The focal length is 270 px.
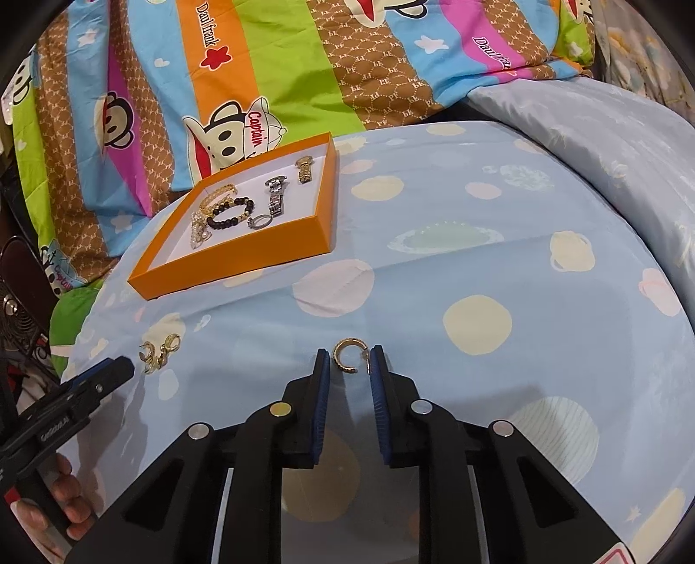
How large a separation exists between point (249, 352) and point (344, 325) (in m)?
0.06

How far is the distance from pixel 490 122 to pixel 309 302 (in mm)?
363

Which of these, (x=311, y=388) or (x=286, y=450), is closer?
(x=286, y=450)

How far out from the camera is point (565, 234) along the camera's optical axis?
0.14 meters

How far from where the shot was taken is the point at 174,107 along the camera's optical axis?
36.9cm

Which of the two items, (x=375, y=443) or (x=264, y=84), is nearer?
(x=375, y=443)

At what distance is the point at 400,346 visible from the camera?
0.13 metres

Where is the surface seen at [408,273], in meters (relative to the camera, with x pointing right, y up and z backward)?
(0.034, 0.011, -0.155)

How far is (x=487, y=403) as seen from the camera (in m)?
0.10

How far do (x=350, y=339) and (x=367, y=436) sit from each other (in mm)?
50

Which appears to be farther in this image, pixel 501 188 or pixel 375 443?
pixel 501 188

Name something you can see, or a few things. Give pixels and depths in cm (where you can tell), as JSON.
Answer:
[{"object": "single gold hoop earring", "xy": [347, 355]}, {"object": "striped cartoon-monkey quilt", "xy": [260, 65]}, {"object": "orange box", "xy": [243, 256], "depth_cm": 18.6}, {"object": "folded pale blue cover", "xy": [586, 129]}]

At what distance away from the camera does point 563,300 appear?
11.2cm

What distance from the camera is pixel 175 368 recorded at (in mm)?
159

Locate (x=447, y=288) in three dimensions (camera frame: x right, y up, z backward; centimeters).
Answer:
(5.4, 0.2, -14.1)

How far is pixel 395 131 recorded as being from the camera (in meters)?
0.32

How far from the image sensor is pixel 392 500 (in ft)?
0.27

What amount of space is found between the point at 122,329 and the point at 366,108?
1.605 feet
